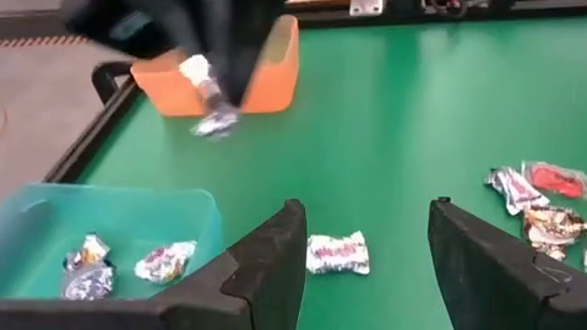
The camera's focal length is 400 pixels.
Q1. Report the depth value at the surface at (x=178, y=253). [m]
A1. 0.340 metres

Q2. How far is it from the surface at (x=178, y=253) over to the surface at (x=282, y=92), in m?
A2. 0.215 metres

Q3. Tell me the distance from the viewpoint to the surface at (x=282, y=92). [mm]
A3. 463 millimetres

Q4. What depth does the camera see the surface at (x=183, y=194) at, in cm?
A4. 31.7 centimetres

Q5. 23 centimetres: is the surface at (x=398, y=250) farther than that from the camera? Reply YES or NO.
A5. YES

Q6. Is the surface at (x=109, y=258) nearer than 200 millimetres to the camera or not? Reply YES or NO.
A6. NO

